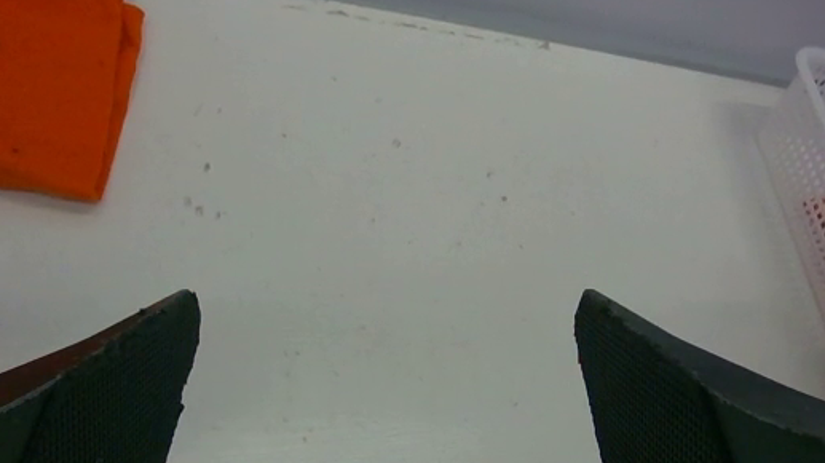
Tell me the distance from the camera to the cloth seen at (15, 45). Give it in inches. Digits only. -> 17.5
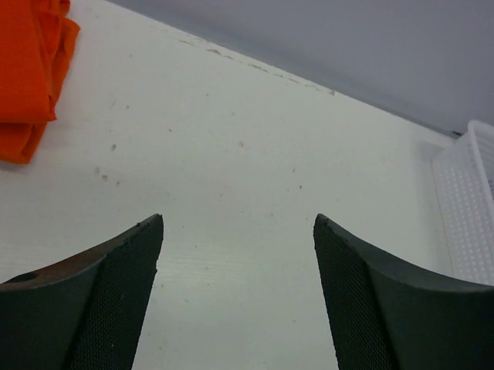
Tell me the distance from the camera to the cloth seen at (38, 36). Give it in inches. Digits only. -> 11.1
